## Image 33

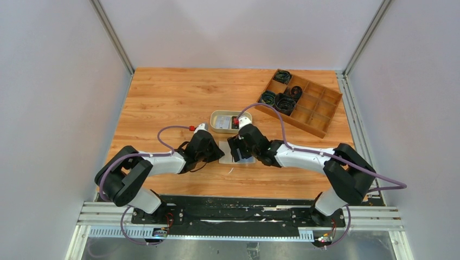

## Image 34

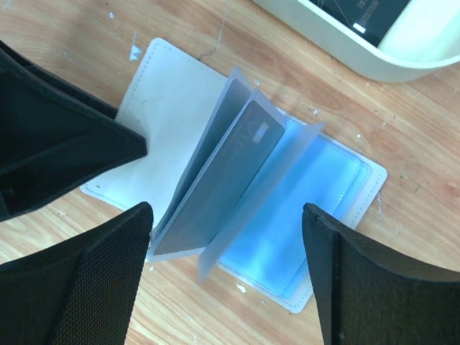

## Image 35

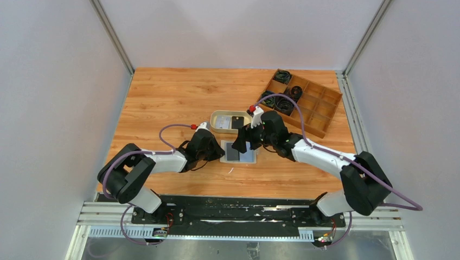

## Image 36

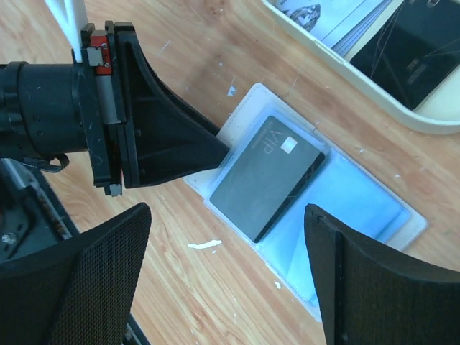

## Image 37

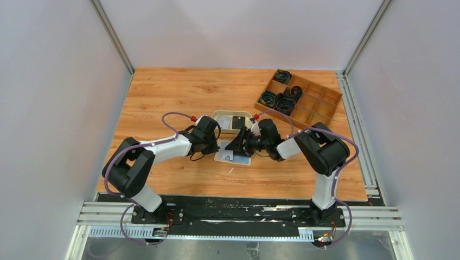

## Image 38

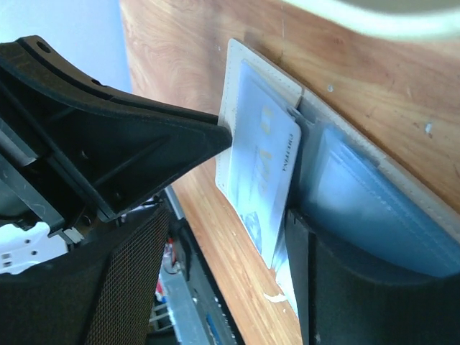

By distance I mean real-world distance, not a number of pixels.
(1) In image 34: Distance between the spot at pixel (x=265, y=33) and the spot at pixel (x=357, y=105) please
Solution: 2.8 inches
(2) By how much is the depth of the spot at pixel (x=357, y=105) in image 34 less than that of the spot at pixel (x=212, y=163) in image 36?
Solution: 2.6 inches
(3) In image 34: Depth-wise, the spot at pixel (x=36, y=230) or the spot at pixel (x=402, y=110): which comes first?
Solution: the spot at pixel (x=402, y=110)
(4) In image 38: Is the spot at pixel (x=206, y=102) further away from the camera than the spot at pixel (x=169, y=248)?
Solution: nope
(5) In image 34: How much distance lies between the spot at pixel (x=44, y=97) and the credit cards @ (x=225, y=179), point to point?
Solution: 3.5 inches
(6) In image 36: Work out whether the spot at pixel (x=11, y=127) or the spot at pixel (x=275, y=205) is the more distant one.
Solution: the spot at pixel (x=275, y=205)
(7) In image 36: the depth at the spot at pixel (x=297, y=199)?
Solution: 9.1 inches
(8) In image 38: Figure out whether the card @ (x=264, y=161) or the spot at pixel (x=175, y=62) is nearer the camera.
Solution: the card @ (x=264, y=161)
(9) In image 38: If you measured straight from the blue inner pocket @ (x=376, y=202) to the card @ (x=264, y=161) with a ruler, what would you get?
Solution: 2.4 inches
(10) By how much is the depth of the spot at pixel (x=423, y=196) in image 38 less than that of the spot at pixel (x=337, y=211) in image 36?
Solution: 5.3 inches
